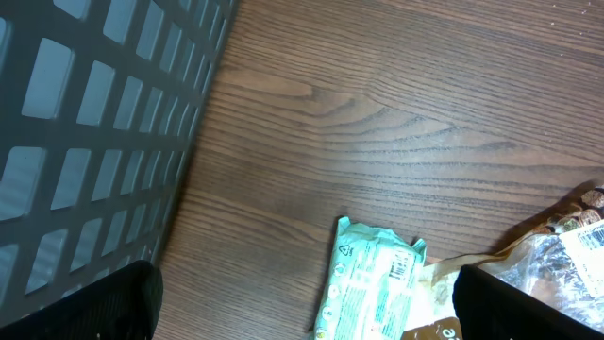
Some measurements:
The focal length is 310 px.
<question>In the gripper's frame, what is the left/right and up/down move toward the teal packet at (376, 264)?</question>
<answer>right by 6.2 cm, down by 11.2 cm</answer>
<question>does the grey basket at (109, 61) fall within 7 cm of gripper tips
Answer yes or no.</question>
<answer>no</answer>
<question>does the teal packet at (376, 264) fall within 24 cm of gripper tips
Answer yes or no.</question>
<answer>yes</answer>
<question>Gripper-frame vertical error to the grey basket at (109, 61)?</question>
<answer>up by 5.7 cm</answer>
